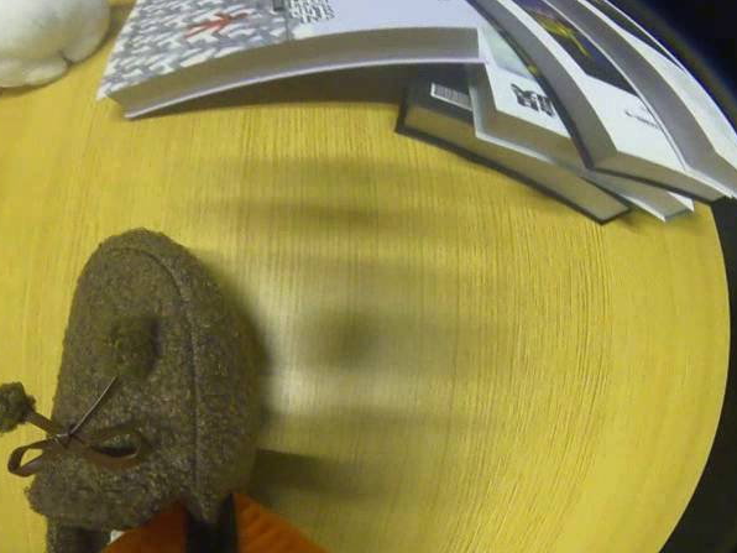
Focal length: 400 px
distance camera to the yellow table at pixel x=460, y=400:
23.2 centimeters
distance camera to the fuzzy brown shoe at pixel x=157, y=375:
12.5 centimeters
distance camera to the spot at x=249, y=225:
23.6 centimeters
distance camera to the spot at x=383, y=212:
25.0 centimeters
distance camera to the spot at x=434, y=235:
25.1 centimeters
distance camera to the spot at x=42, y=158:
22.8 centimeters
